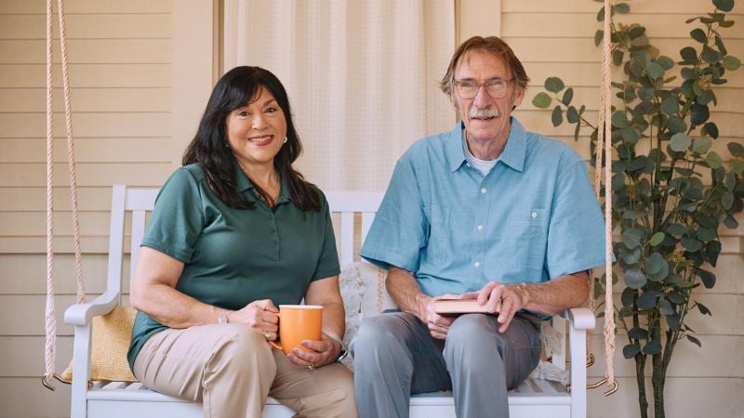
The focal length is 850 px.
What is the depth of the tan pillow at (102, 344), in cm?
220.1
